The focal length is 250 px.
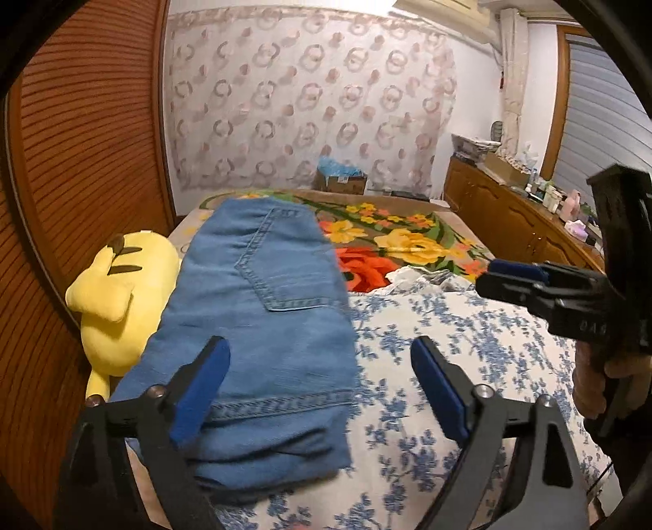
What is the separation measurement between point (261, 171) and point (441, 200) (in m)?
1.545

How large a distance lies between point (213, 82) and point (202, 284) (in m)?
1.829

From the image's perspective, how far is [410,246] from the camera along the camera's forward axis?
975 mm

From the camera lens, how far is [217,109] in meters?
1.401

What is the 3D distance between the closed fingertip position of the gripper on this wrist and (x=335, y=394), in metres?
0.047

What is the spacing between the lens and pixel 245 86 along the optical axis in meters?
1.335

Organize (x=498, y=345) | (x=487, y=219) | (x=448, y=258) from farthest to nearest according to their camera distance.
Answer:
(x=487, y=219), (x=448, y=258), (x=498, y=345)

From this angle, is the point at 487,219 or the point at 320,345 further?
the point at 487,219

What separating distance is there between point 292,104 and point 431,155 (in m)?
1.154

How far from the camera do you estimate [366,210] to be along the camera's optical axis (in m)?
1.194

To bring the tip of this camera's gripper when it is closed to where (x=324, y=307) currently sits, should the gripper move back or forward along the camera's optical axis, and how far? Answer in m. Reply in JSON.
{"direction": "forward", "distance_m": 0.069}

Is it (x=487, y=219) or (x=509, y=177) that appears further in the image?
(x=487, y=219)

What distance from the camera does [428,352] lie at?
9.7 centimetres

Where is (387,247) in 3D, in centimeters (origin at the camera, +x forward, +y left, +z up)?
(93.7, -25.8, 10.7)

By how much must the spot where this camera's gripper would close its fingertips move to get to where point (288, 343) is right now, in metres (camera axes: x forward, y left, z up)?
(0.040, 0.022, -0.012)

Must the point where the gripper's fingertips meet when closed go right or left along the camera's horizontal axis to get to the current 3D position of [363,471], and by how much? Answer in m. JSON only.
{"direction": "right", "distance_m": 0.039}

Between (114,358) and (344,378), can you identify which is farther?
(114,358)

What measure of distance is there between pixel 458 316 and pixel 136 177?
38.65 inches

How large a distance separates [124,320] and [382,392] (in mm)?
419

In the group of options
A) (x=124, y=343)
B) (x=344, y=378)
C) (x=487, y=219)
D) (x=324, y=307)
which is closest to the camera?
(x=344, y=378)

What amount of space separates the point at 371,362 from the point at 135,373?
0.229 m

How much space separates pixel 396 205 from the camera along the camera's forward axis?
4.223 feet

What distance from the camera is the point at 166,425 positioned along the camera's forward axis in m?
0.057

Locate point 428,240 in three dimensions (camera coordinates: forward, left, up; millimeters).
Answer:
(1029, -474, 151)

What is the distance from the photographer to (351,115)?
1571 millimetres

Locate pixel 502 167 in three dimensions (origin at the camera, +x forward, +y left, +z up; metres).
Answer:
(1.303, -1.273, 0.752)

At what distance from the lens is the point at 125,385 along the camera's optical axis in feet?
0.416
